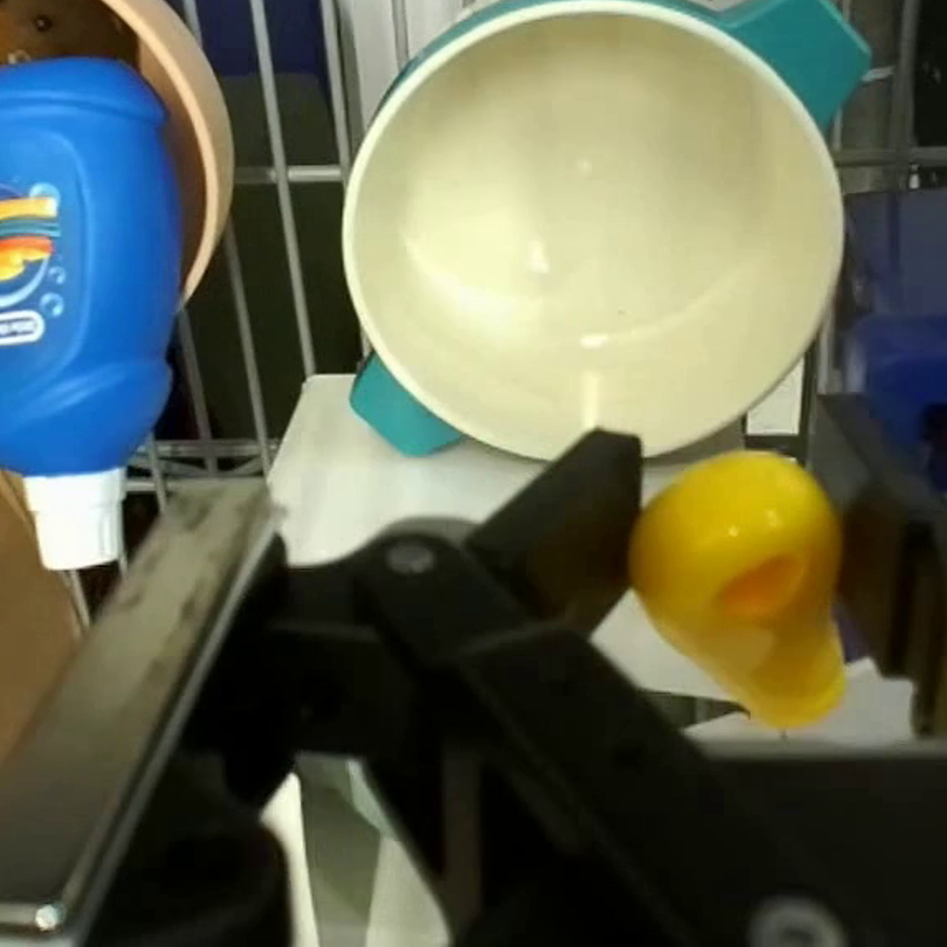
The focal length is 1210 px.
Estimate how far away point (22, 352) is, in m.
0.293
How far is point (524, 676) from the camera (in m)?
0.099
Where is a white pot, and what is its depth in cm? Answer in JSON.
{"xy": [597, 220], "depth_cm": 33.5}
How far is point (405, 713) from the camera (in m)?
0.108
